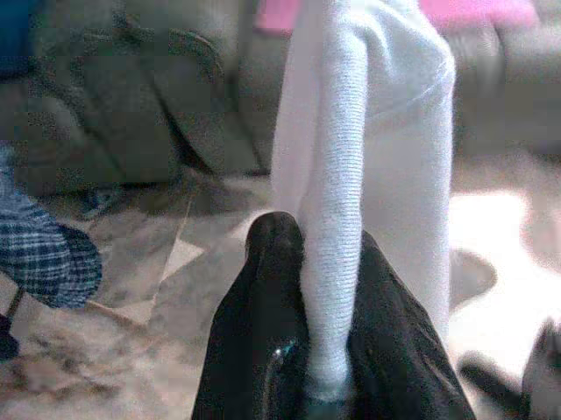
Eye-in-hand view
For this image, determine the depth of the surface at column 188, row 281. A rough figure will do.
The depth is 84 cm.
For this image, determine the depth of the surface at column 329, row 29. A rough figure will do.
The depth is 7 cm.
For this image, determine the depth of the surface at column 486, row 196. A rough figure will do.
The depth is 93 cm.
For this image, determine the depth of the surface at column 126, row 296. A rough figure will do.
The depth is 84 cm.
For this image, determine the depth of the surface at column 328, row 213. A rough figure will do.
The depth is 6 cm.
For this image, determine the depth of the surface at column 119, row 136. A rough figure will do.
The depth is 84 cm.
